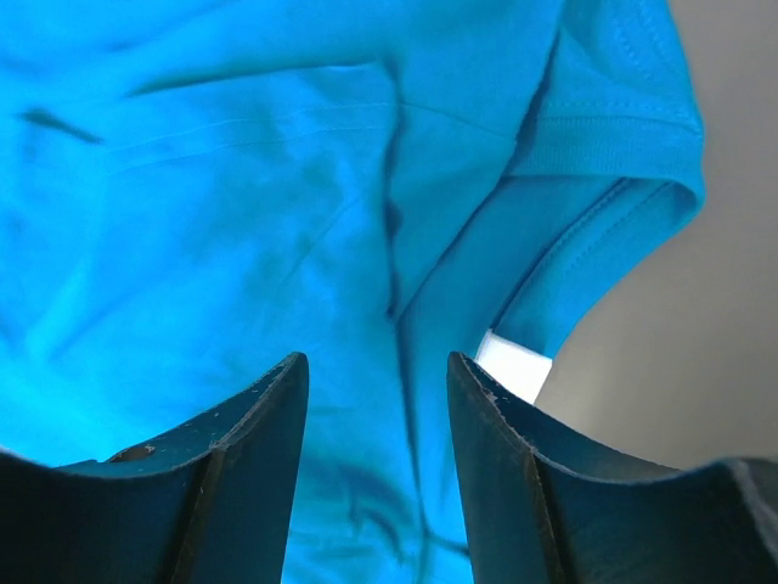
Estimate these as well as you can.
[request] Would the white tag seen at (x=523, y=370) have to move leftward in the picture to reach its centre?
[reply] yes
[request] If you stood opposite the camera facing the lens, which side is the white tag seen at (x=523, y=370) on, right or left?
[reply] left
